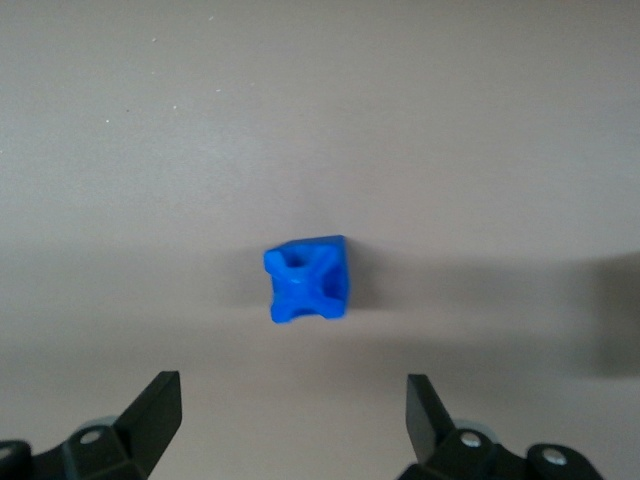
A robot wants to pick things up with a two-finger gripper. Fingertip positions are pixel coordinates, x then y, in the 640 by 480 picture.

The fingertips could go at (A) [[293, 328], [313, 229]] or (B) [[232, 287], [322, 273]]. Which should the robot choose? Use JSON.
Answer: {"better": "A", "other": "finger_hits_object"}

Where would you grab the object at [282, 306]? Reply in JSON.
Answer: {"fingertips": [[259, 283], [363, 270]]}

